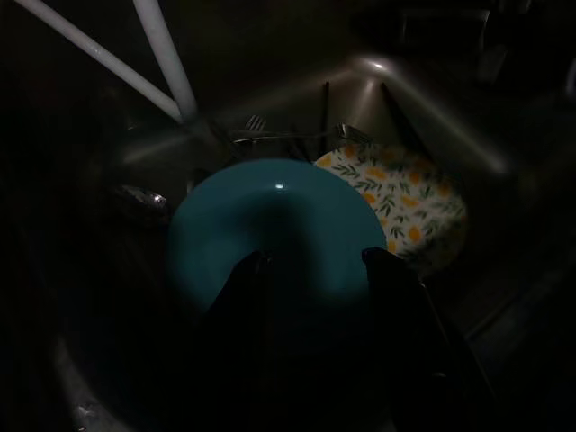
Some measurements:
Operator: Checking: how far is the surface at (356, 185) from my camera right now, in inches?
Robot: 15.5 in
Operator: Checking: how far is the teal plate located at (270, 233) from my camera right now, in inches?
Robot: 13.6 in
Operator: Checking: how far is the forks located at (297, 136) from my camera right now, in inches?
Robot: 18.6 in
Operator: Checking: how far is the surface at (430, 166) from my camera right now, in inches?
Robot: 15.8 in
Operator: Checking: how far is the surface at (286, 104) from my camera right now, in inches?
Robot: 19.5 in
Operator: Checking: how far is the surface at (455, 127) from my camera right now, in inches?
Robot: 19.0 in
